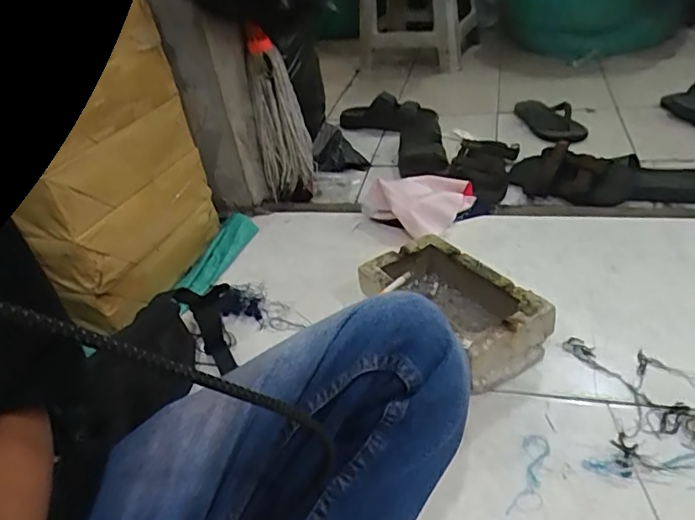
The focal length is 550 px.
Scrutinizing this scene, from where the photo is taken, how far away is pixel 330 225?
3.145 feet

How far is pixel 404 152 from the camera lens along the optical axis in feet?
4.192

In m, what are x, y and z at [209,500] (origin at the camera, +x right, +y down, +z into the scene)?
(-0.087, 0.151, 0.343)

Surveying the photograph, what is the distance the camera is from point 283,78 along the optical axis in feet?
3.158

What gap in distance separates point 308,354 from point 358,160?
964 mm

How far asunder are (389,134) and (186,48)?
0.599 m

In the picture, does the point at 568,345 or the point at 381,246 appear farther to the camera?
the point at 381,246

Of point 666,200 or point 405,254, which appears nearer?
point 405,254

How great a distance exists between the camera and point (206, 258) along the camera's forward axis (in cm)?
89.1

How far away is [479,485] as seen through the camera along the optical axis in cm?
53.3

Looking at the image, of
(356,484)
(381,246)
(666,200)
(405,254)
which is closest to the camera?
(356,484)

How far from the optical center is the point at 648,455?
534mm

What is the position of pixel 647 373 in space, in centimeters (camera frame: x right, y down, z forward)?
(33.6, 12.8, 61.2)

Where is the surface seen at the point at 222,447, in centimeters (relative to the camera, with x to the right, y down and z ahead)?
(-8.3, 12.5, 36.4)

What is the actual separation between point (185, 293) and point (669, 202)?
0.934 m

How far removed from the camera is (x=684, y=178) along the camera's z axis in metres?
1.097

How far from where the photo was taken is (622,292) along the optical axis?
0.738 meters

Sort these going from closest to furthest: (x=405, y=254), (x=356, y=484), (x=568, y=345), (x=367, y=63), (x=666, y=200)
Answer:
(x=356, y=484)
(x=568, y=345)
(x=405, y=254)
(x=666, y=200)
(x=367, y=63)

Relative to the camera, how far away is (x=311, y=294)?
79.6cm

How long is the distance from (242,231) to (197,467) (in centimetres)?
62.6

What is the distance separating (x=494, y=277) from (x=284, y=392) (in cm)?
37.0

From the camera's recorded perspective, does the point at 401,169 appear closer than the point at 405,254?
No

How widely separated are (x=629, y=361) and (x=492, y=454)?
0.204m
